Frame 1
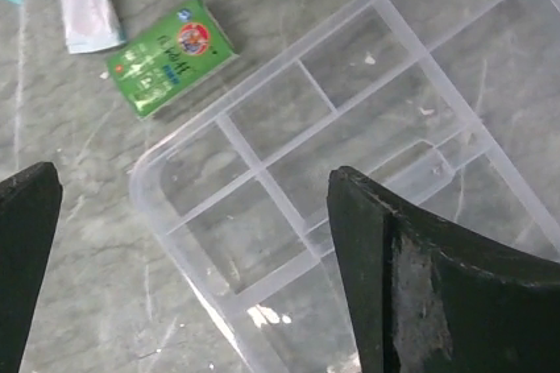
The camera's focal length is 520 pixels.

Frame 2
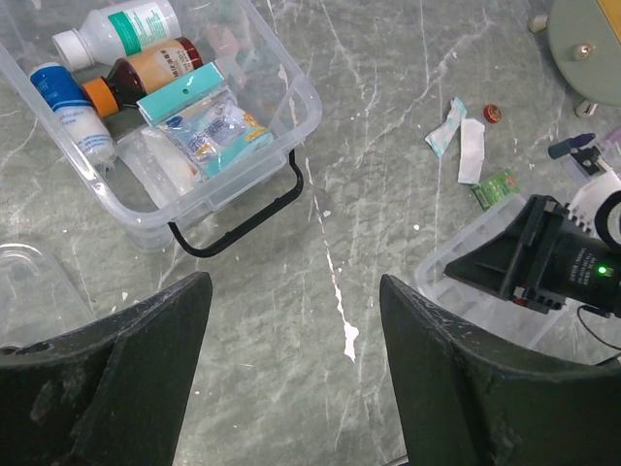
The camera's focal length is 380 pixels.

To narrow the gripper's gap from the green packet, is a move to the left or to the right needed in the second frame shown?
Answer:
right
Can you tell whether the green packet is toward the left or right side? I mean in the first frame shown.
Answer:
left
